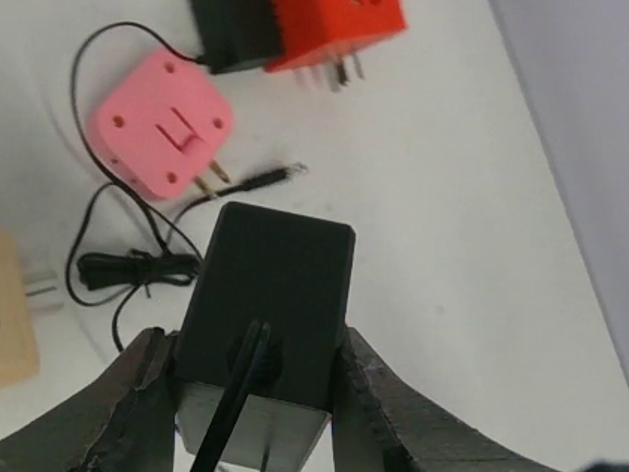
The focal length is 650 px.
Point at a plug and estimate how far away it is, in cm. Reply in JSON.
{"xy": [160, 123], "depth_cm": 32.5}
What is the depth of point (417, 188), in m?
0.413
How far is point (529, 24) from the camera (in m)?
0.506
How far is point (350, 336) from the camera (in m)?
0.132
